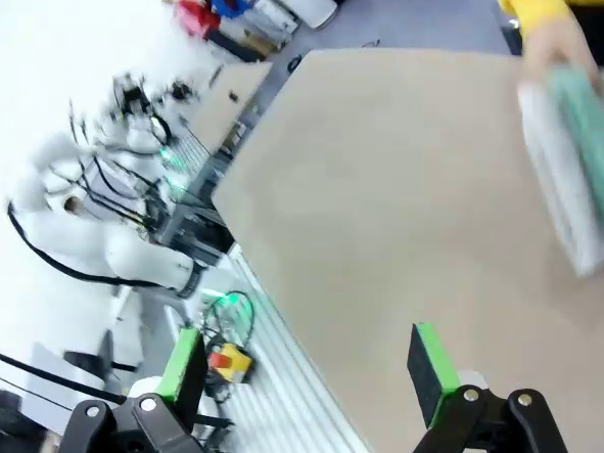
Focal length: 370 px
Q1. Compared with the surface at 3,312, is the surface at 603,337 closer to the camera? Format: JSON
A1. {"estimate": true}

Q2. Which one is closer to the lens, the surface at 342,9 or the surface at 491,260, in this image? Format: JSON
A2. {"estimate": "surface at 491,260"}

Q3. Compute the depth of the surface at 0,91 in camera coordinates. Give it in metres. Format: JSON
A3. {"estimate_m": 3.67}

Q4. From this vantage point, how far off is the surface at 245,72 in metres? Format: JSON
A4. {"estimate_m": 2.28}

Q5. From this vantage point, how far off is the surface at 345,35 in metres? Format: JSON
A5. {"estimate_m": 3.28}

